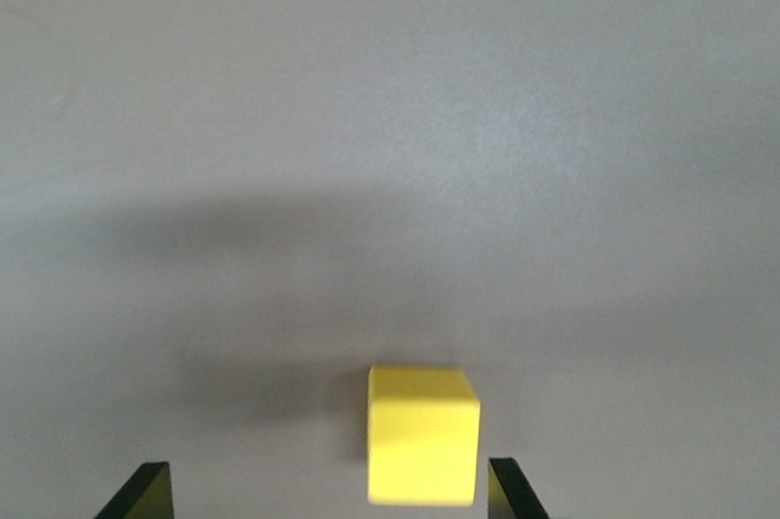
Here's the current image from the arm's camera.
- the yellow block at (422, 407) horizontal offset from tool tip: 3.7cm to the right
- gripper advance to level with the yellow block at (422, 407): 7.9cm
